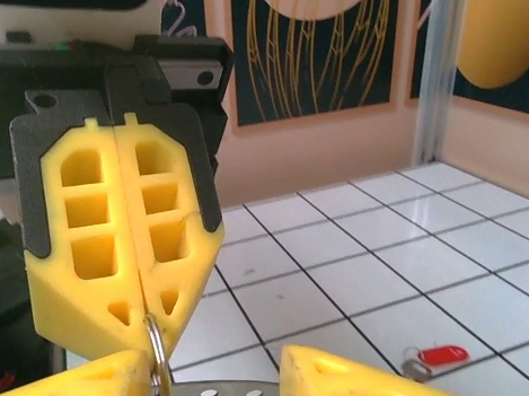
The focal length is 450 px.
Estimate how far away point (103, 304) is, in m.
0.10
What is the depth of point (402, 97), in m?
0.84
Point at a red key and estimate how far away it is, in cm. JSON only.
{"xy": [446, 354], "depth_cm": 42.3}
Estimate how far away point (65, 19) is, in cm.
14.1
